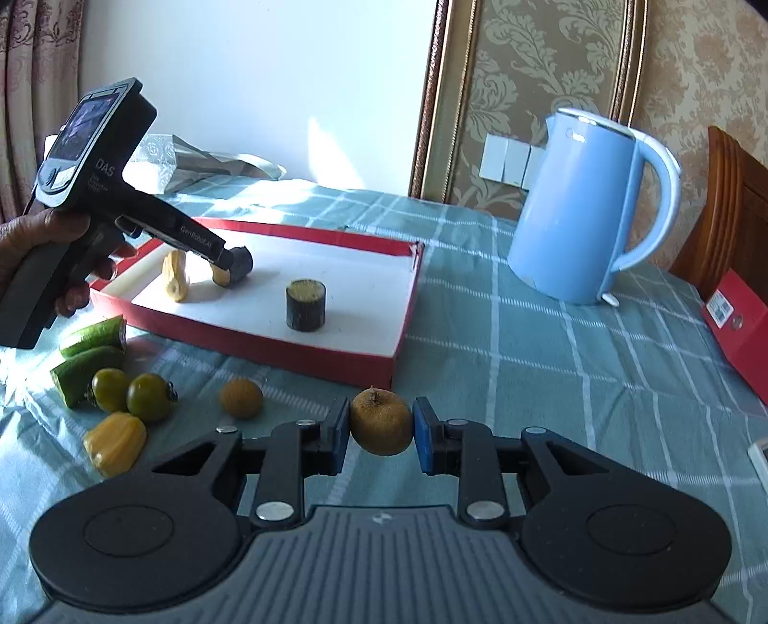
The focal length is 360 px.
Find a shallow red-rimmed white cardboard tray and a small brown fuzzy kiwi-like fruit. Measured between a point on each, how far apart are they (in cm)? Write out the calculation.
Shallow red-rimmed white cardboard tray: at (269, 353), depth ≈ 26.3 cm
Small brown fuzzy kiwi-like fruit: at (380, 427), depth ≈ 12.4 cm
Gap across the image ≈ 8.5 cm
Depth gap = 26.3 - 12.4 = 13.9 cm
Total distance = sqrt(gap across the image^2 + depth gap^2) = sqrt(8.5^2 + 13.9^2) = 16.3 cm
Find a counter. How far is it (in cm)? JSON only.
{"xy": [552, 375], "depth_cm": 29.8}
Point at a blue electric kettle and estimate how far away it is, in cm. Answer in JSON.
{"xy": [591, 211], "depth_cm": 35.3}
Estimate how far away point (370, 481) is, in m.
0.21
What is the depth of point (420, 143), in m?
0.63
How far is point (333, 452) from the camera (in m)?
0.09
